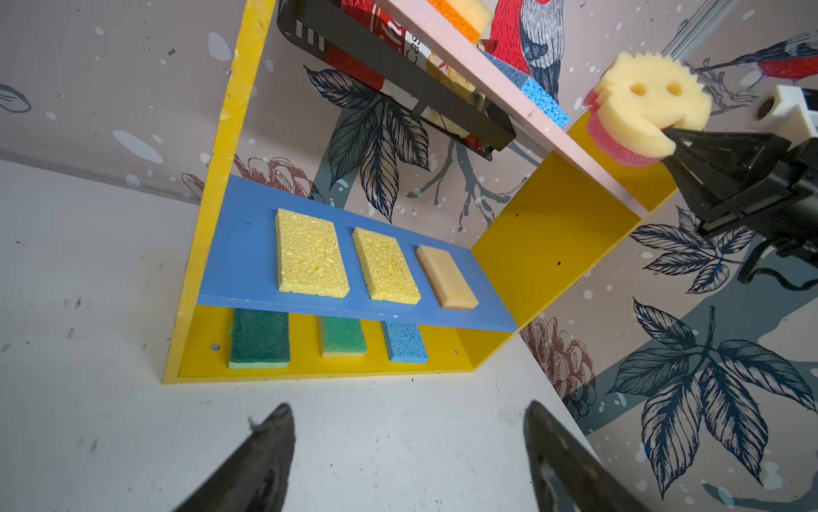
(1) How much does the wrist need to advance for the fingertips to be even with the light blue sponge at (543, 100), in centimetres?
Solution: ~22.8 centimetres.
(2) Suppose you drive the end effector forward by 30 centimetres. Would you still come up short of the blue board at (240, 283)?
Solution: No.
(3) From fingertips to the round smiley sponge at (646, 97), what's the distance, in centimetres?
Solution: ~35.7 centimetres.
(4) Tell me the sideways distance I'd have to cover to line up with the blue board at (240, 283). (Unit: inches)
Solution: Left by 6.5 inches.
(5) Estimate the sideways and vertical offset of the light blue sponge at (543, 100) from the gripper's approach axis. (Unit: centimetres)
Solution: Right by 12.4 centimetres, up by 8.4 centimetres.
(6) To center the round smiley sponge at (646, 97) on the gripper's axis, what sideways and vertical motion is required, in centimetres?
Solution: Right by 23.6 centimetres, up by 8.6 centimetres.
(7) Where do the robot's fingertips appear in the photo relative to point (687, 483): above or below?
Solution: Above.
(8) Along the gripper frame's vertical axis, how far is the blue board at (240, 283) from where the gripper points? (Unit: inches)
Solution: Down by 2.6 inches.
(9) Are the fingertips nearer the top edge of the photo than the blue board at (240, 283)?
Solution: No.
